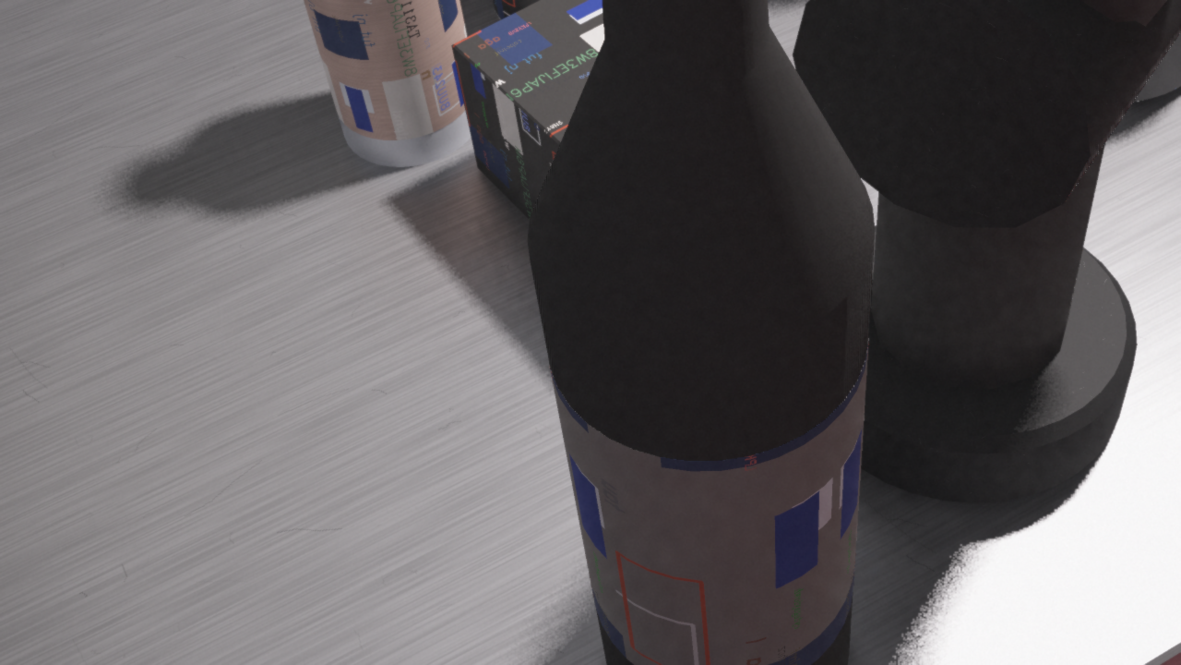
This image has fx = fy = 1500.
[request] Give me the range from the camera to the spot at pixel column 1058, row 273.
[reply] It's roughly 45 cm from the lens.
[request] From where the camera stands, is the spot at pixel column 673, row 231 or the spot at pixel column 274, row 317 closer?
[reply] the spot at pixel column 673, row 231
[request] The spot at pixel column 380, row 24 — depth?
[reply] The spot at pixel column 380, row 24 sits about 57 cm away.
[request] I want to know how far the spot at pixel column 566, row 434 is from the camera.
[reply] 36 cm, roughly.
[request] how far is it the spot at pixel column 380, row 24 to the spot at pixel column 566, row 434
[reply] My estimate is 26 cm.
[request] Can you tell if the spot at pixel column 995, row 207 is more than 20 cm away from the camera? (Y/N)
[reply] Y
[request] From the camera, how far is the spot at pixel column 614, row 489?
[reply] Estimated at 36 cm.
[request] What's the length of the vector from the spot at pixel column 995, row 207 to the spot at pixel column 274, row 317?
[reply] Around 30 cm, point to point.
